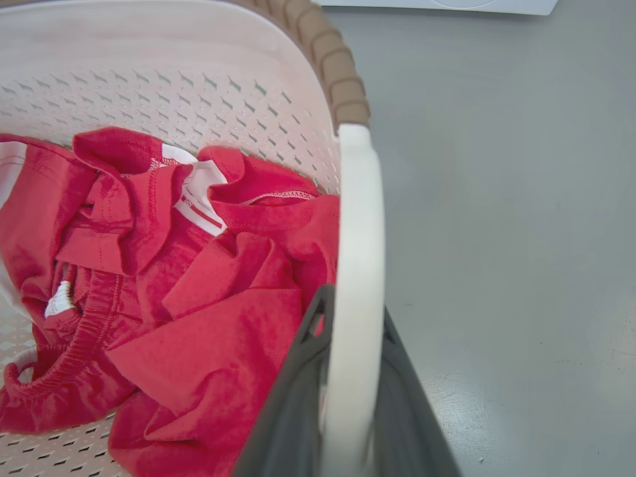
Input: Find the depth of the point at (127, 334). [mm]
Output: The depth is 192 millimeters.
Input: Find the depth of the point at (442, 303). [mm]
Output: The depth is 200 millimeters.
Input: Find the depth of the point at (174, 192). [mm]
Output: The depth is 200 millimeters.
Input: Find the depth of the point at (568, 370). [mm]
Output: The depth is 173 millimeters.
